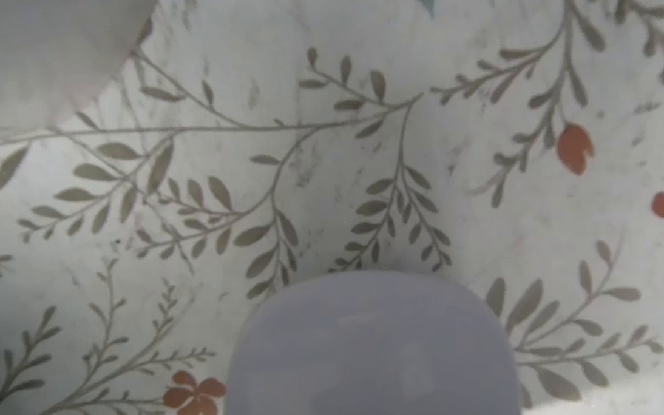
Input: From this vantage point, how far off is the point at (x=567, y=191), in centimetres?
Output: The point at (x=567, y=191) sits about 9.0 centimetres away.
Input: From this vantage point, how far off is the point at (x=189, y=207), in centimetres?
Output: The point at (x=189, y=207) sits about 9.8 centimetres away.
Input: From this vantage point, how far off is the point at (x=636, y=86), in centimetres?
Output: The point at (x=636, y=86) sits about 8.5 centimetres away.
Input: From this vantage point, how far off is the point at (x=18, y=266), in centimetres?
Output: The point at (x=18, y=266) sits about 10.3 centimetres away.
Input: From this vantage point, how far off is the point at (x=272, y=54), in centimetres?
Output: The point at (x=272, y=54) sits about 9.1 centimetres away.
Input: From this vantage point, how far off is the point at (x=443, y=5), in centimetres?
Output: The point at (x=443, y=5) sits about 8.7 centimetres away.
